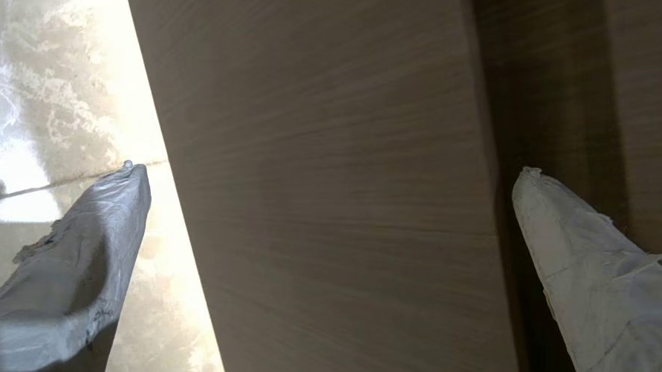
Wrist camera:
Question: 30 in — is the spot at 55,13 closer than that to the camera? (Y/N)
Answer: Y

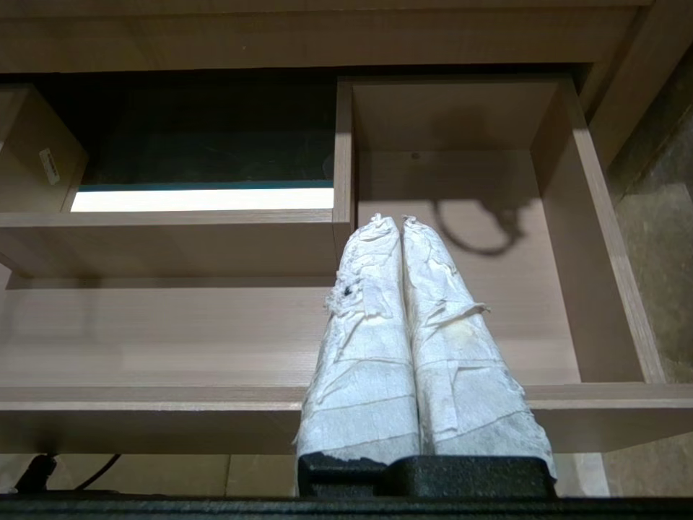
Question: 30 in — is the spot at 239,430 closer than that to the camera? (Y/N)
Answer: Y

